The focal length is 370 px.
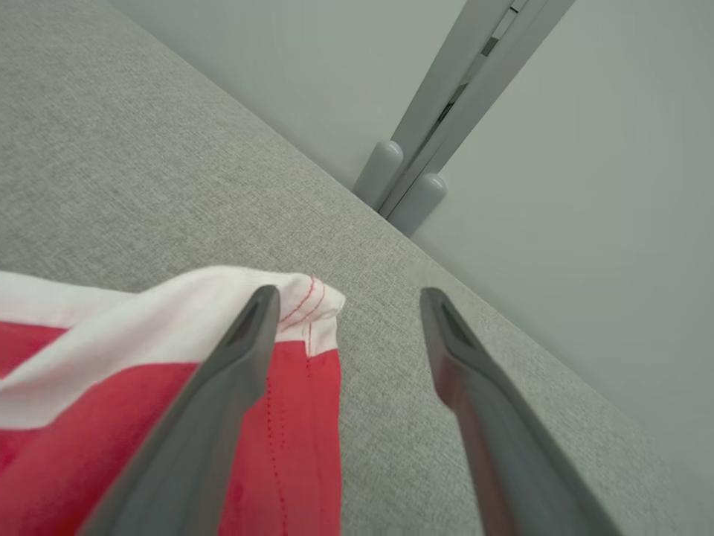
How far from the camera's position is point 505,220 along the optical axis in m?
0.447

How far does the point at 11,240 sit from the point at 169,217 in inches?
2.28

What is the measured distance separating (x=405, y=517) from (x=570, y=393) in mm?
145

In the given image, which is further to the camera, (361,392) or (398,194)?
(398,194)

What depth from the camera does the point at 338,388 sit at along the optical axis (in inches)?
6.00

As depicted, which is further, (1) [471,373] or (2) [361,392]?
(2) [361,392]

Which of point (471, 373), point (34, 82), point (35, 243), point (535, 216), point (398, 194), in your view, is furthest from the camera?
point (398, 194)

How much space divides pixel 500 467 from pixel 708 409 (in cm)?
56.7

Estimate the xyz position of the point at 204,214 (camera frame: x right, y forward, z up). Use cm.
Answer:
(-7.2, 17.1, 2.5)

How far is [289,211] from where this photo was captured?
0.198 metres

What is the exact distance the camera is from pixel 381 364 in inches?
6.70

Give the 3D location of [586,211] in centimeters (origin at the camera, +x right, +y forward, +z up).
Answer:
(24.5, 40.4, 6.0)

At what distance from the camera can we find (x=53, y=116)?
0.164 m

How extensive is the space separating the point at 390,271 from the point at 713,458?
527 mm

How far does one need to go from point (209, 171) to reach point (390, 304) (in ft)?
0.385

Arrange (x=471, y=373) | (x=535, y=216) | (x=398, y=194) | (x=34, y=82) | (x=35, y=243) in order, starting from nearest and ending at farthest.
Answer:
(x=471, y=373), (x=35, y=243), (x=34, y=82), (x=535, y=216), (x=398, y=194)

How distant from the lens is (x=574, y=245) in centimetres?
43.4

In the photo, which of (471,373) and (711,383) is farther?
(711,383)

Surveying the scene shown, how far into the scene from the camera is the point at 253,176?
7.92 inches

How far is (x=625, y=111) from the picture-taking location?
13.16 inches

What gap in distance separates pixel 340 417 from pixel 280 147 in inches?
6.33

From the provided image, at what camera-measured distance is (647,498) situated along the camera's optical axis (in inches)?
8.04

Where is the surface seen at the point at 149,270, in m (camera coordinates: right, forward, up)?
(-0.084, 0.145, -0.001)
